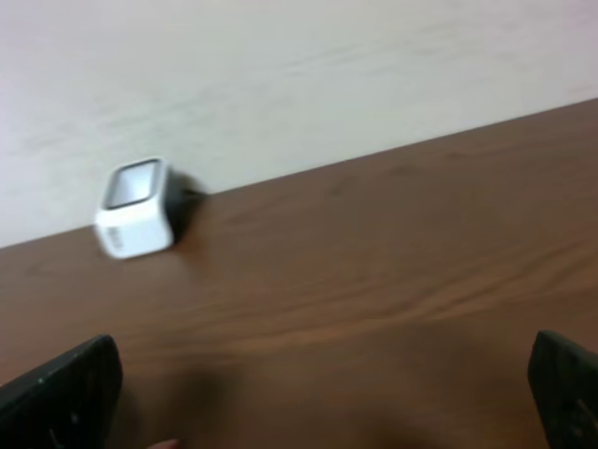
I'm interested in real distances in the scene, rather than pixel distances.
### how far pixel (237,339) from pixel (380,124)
Approx. 37.4 cm.

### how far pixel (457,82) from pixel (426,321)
Approx. 38.1 cm.

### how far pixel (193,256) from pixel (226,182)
Approx. 17.7 cm.

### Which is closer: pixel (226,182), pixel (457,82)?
Pixel (457,82).

